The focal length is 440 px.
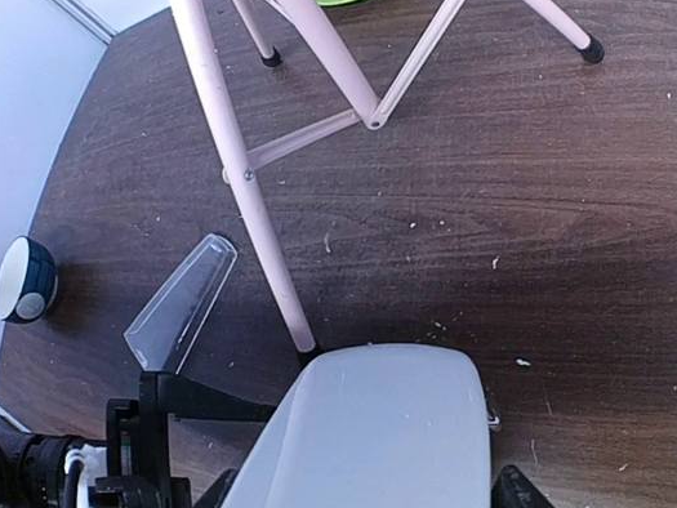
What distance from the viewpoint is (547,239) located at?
0.267m

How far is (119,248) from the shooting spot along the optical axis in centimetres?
46.5

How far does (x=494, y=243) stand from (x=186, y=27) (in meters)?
0.227

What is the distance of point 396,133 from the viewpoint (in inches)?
13.66

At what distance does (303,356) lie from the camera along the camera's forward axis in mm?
293

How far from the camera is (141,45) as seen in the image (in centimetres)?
64.1

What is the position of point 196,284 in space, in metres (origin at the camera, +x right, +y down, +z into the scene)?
(-0.131, 0.028, 0.389)

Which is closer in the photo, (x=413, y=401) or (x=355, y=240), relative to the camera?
(x=413, y=401)

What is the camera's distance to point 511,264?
0.895ft

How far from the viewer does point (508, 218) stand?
0.284m

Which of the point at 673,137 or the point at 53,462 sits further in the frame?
the point at 673,137

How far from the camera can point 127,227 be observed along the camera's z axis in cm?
47.0

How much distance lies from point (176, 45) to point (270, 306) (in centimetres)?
46.3

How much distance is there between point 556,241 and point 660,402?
126 millimetres

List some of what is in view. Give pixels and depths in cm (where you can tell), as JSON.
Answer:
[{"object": "metronome", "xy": [372, 467], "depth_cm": 8.2}, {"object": "small white-and-dark bowl", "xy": [25, 280], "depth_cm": 44.3}, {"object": "clear cover", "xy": [183, 299]}, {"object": "stand leg", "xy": [261, 222], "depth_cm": 22.6}]

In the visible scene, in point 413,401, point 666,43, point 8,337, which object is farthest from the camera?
point 8,337

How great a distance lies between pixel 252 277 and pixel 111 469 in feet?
0.689

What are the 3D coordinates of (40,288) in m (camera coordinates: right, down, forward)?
(-0.376, 0.042, 0.463)
